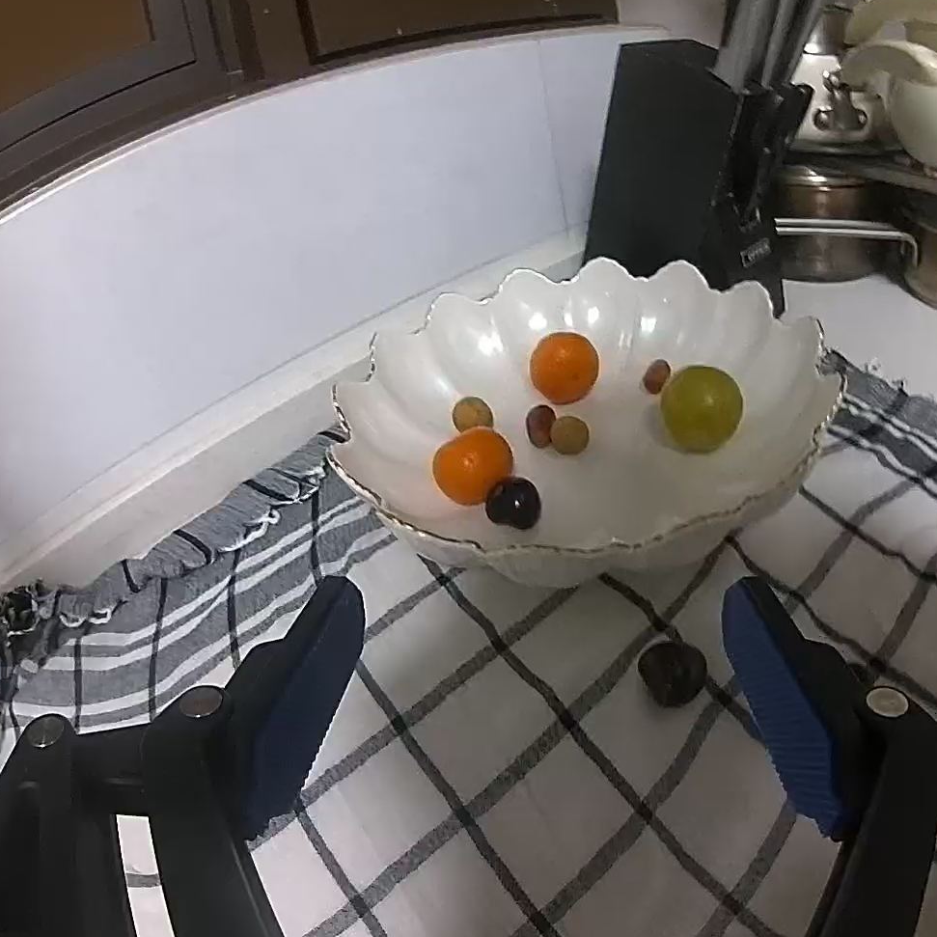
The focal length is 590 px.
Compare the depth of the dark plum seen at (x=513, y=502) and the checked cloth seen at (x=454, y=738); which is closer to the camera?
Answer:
Should be the checked cloth.
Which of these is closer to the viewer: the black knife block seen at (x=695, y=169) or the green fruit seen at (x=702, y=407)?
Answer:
I'd say the green fruit.
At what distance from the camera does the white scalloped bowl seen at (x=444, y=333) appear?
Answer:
415 mm or so.
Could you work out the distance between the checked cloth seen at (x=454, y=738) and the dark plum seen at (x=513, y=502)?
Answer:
Approximately 124 mm.
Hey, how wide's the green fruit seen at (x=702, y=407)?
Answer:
It measures about 48 mm.
